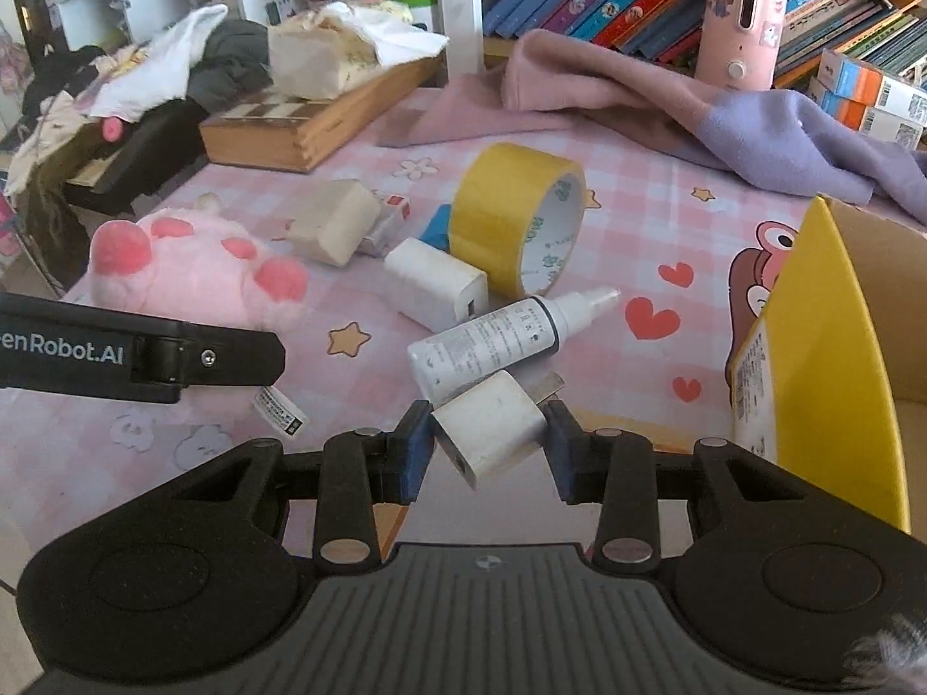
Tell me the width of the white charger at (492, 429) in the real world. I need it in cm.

around 2.8 cm

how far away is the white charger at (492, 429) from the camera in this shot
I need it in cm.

around 12.4 cm

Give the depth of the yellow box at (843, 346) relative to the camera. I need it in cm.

around 12.4 cm

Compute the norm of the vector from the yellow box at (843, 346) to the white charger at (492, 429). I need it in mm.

around 116 mm

